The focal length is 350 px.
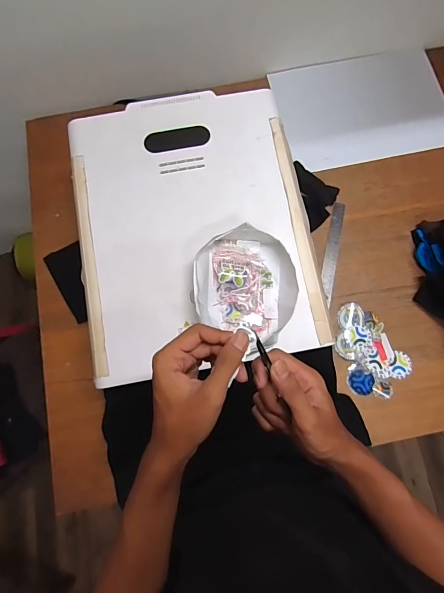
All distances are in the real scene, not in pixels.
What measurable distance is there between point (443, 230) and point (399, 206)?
12.7cm

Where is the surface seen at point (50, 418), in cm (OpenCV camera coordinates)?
(-33.9, 24.1, 68.5)

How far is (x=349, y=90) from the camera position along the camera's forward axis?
0.896 meters

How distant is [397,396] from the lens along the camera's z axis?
0.710m

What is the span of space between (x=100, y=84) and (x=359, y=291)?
1006 millimetres

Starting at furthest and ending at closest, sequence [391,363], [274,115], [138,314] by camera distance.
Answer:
[391,363] → [274,115] → [138,314]

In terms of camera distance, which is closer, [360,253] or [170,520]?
[170,520]

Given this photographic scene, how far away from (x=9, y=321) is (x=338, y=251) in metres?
1.545

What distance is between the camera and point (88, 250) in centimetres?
60.8

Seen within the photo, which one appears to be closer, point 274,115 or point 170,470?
point 170,470

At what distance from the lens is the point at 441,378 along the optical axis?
71.5 cm

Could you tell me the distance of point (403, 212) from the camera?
0.797 metres

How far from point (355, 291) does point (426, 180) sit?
0.328m

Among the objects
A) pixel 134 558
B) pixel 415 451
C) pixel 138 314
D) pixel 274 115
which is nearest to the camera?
pixel 134 558

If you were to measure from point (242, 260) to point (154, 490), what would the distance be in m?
0.376

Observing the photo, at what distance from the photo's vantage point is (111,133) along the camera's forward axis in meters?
0.657

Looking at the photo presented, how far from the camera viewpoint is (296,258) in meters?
0.596

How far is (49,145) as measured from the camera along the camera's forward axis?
0.857 m

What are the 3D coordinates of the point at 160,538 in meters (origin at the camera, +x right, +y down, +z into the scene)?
(-0.057, 0.224, 0.321)

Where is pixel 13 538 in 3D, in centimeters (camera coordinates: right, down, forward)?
(-79.5, 92.4, 132.2)

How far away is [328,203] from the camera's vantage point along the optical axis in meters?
0.793

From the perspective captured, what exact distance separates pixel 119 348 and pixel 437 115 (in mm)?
919

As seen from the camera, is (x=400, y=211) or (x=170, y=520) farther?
(x=400, y=211)
